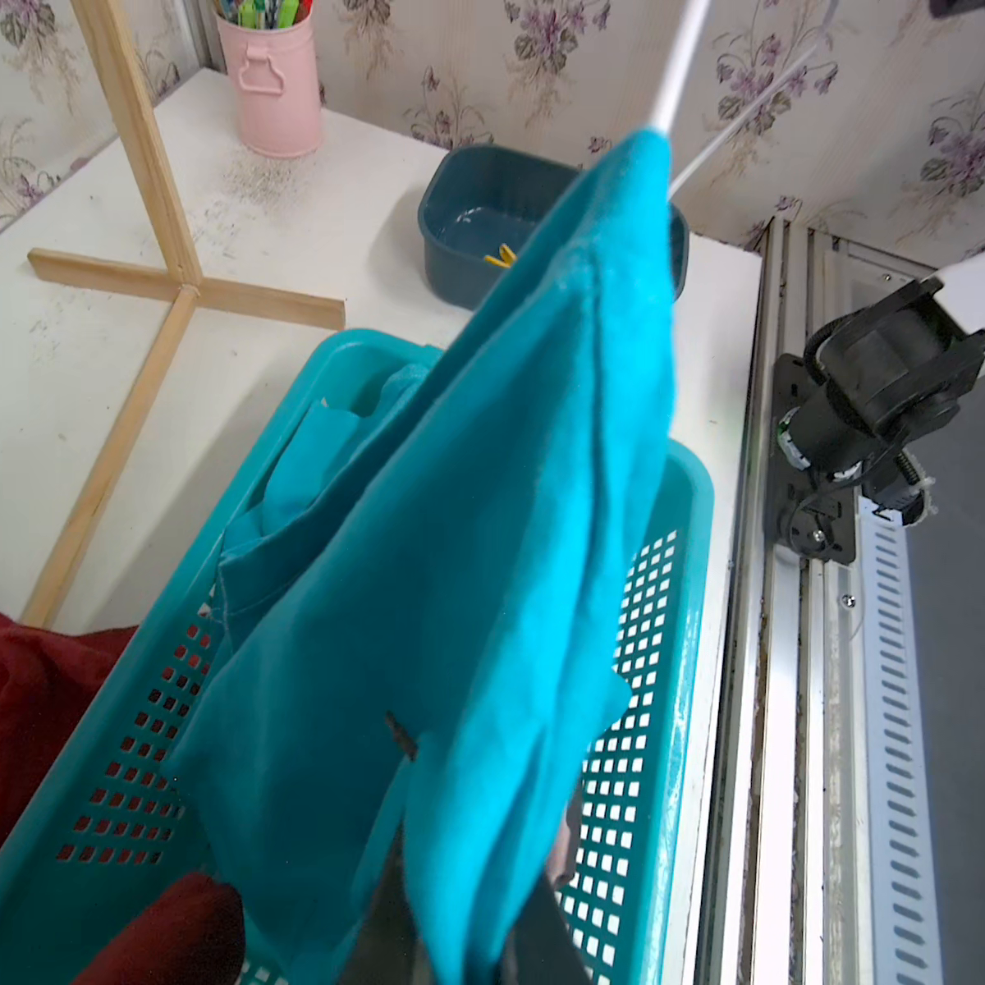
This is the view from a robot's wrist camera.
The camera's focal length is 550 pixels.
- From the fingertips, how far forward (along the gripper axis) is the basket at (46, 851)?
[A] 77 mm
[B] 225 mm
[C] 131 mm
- A
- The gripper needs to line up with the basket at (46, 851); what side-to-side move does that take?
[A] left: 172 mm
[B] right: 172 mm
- A
